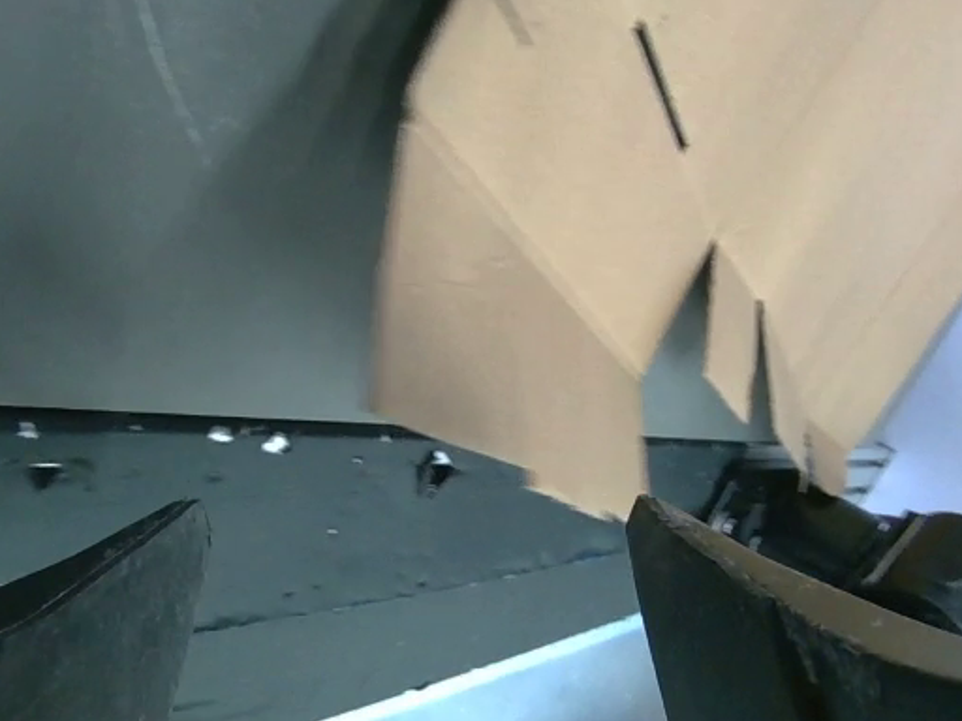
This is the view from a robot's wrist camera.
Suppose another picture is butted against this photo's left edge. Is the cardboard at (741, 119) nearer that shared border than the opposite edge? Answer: no
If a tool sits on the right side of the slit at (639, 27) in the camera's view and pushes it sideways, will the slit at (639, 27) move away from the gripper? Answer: no
